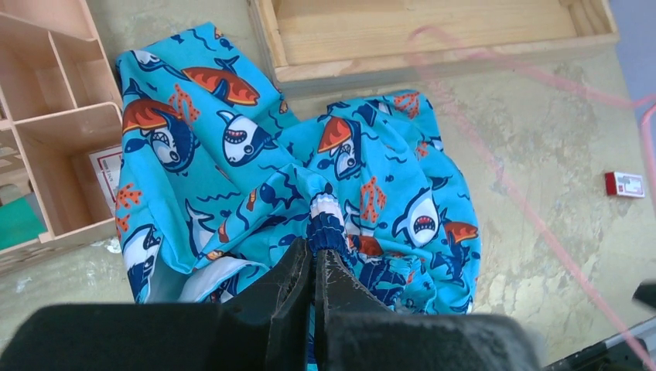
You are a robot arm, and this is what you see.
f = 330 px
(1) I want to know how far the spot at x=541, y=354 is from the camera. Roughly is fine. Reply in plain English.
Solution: 44 centimetres or so.
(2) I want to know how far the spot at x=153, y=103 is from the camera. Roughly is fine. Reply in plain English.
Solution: 28 centimetres or so.
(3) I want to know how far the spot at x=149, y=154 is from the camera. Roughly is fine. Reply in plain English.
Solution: 24 centimetres or so.
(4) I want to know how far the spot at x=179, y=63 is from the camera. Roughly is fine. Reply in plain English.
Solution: 33 centimetres or so.
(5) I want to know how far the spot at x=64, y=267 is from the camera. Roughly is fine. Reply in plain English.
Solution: 29 centimetres or so.
